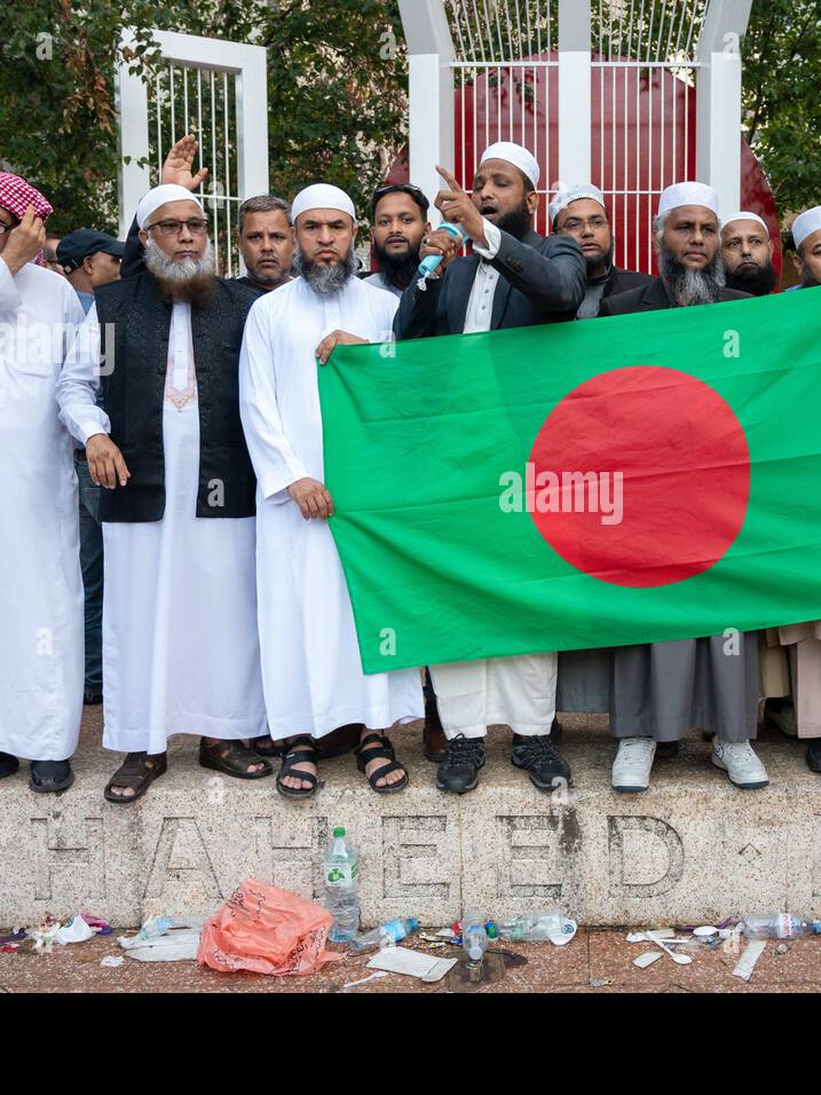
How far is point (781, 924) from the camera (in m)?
3.854
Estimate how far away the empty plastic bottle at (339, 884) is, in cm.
384.2
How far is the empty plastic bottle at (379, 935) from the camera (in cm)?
383.6
